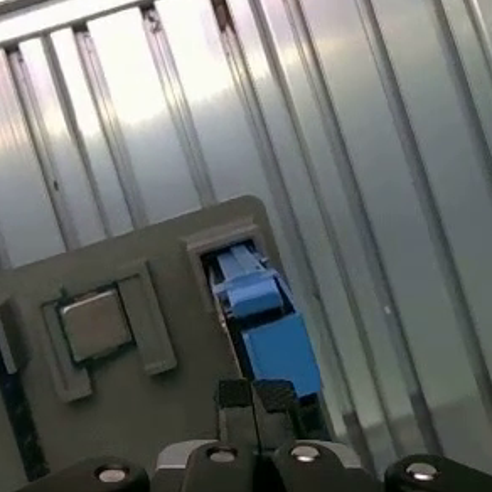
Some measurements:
Question: Could a parallel gripper set to 20 millimetres close around the small square silver chip?
Answer: No

Question: What's the distance from my viewpoint to the small square silver chip?
Answer: About 356 millimetres

